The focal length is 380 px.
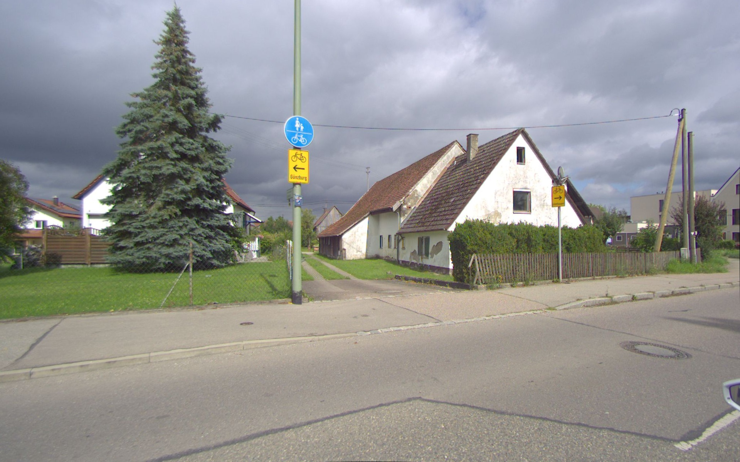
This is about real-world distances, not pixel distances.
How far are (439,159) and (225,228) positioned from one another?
1505 cm

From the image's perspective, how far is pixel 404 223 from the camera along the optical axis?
25.0 metres

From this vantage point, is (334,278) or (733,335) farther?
(334,278)

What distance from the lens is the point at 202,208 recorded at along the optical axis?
18632mm

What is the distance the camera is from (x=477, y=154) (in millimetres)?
22611

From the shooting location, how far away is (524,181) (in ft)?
66.5

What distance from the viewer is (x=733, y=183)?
5851cm

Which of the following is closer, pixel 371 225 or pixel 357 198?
pixel 371 225

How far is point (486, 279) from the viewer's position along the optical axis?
1024 cm

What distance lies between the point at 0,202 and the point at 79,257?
14.4ft

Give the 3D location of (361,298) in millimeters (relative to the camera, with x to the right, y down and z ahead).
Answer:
(-241, 1332, 8171)

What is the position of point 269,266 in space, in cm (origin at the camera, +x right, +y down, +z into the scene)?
(-521, 159, 1926)

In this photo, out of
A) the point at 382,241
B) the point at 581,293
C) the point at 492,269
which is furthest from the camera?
the point at 382,241

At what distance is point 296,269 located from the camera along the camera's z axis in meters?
7.42

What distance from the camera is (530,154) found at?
20.4 metres

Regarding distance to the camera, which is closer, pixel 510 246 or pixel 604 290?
pixel 604 290

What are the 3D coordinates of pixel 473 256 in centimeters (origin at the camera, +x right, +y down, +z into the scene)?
(273, 59, 1025)

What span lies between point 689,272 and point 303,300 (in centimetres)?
1551

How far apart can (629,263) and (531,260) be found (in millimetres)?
5719

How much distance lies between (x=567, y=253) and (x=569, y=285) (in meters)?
2.46

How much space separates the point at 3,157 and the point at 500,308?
22000 mm

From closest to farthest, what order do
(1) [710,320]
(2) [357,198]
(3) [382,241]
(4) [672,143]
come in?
(1) [710,320]
(4) [672,143]
(3) [382,241]
(2) [357,198]

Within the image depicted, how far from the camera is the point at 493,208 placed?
19778mm
